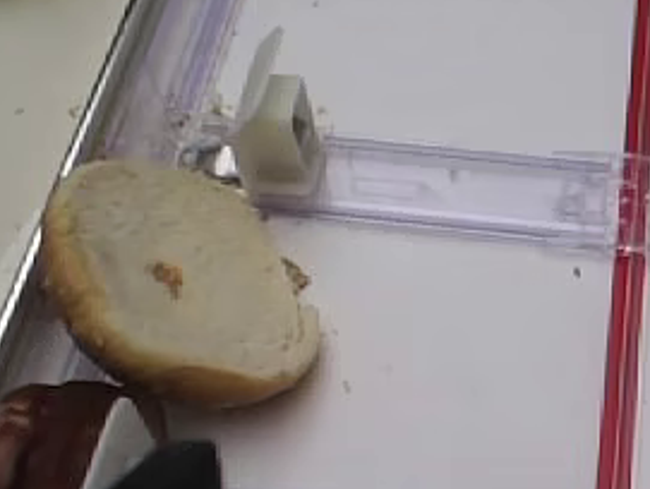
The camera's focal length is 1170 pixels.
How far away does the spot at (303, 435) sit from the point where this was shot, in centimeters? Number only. 36.0
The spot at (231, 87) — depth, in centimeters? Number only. 44.0
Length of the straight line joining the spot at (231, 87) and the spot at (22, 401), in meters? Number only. 0.163
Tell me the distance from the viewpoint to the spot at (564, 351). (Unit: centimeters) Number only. 36.3
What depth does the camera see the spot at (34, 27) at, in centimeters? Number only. 46.3
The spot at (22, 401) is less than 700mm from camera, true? yes
